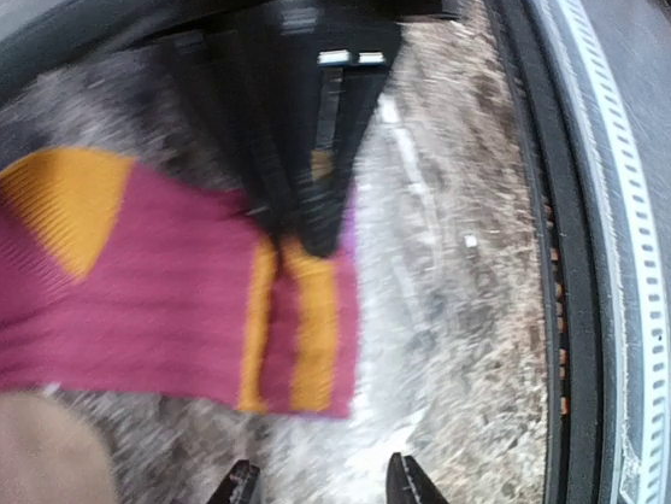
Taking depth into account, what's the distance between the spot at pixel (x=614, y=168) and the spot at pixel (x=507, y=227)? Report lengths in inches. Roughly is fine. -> 5 in
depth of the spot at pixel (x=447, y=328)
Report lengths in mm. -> 160 mm
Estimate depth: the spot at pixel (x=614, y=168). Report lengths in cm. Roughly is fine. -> 22 cm
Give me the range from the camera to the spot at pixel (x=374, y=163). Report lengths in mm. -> 167 mm
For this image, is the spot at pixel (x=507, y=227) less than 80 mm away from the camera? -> nope
